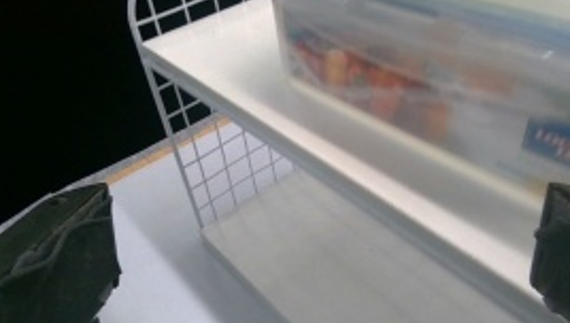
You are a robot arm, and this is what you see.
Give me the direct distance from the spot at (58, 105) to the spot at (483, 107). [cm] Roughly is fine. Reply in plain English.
Taking depth into account, the spot at (58, 105) and the spot at (483, 107) are 122 cm apart.
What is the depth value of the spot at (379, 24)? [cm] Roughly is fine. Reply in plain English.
The z-distance from the camera to the spot at (379, 24) is 17 cm.
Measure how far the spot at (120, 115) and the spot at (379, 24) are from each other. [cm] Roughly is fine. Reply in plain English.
The spot at (120, 115) and the spot at (379, 24) are 121 cm apart.
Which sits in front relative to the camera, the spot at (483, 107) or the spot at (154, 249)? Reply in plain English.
When the spot at (483, 107) and the spot at (154, 249) are compared by distance to the camera, the closer is the spot at (483, 107).
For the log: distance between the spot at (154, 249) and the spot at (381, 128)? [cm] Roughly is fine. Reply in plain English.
The 3D distance between the spot at (154, 249) and the spot at (381, 128) comes to 31 cm.
